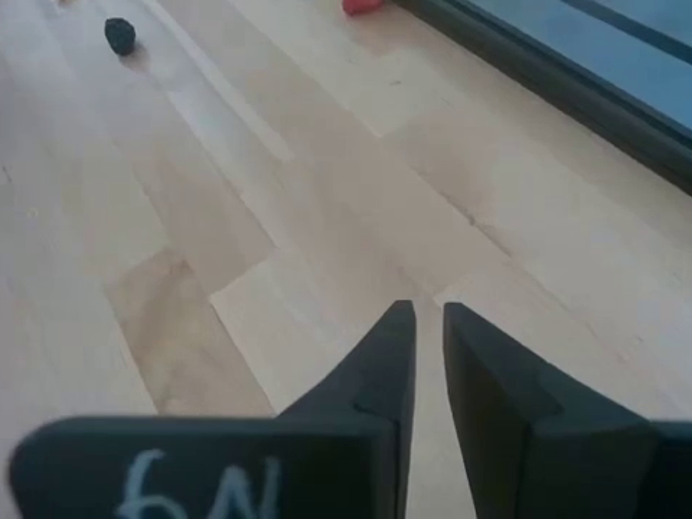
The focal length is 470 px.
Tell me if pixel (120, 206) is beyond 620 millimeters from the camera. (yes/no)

No

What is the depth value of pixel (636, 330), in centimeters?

20.7 centimeters

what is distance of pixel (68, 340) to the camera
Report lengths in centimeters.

26.2 centimeters

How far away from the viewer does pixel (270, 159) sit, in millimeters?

311 millimeters

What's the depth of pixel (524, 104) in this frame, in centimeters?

29.9 centimeters

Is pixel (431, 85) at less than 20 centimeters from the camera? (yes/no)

No

